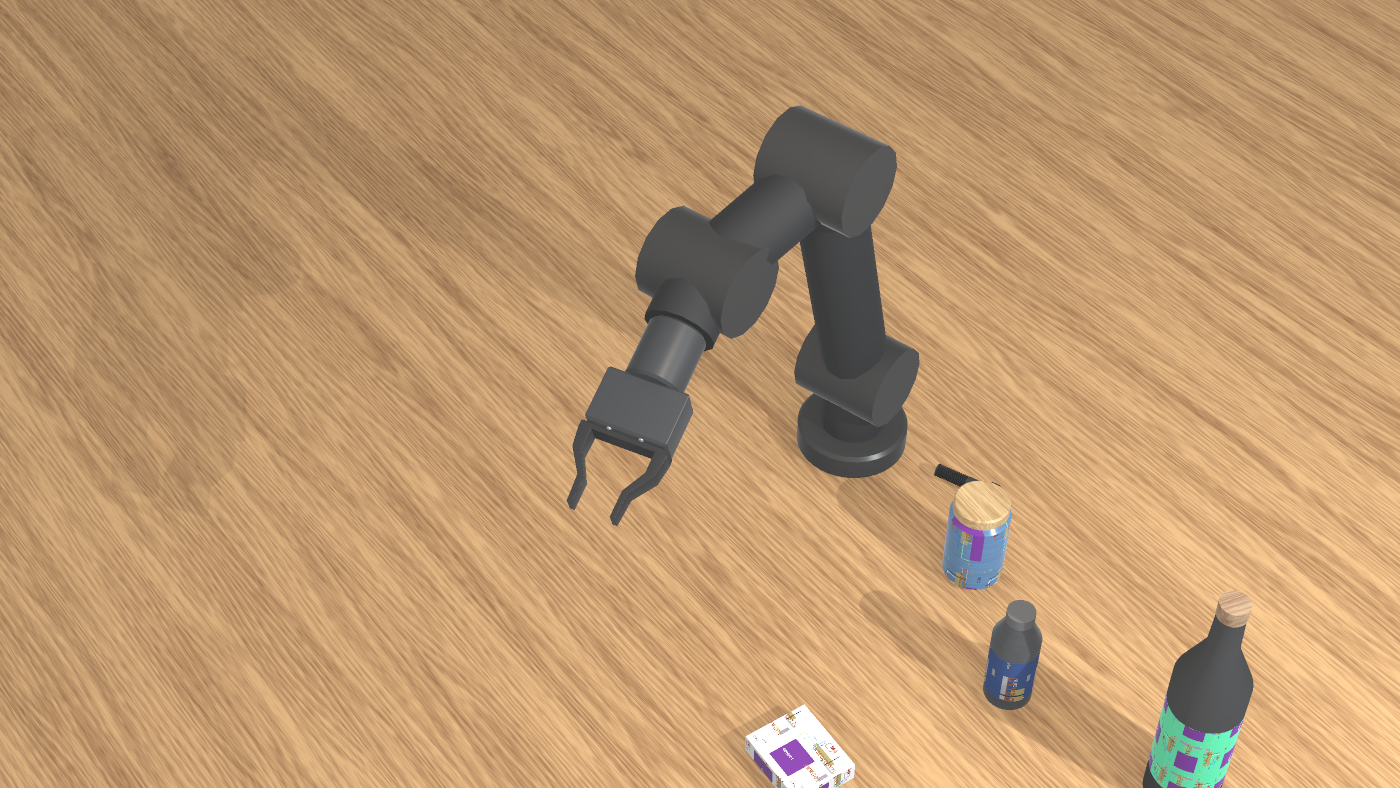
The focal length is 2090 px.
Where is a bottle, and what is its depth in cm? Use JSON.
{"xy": [1204, 705], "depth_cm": 197.1}
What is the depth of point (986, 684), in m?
2.20
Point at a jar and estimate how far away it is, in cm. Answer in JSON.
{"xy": [977, 535], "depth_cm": 223.8}
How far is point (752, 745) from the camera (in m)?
2.14
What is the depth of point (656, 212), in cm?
275.2
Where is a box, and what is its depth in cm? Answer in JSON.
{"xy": [799, 753], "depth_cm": 212.8}
